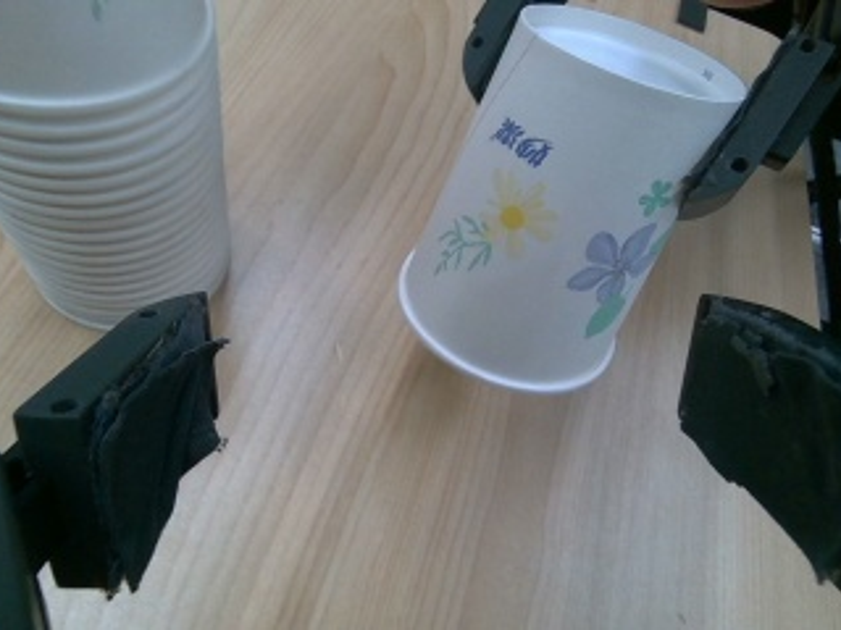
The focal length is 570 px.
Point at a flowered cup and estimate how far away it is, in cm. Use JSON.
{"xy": [611, 103], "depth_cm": 11.7}
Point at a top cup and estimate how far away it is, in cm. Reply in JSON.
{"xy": [22, 53], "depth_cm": 11.4}
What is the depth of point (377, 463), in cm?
19.9
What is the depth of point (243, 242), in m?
0.235
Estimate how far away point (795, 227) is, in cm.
30.8
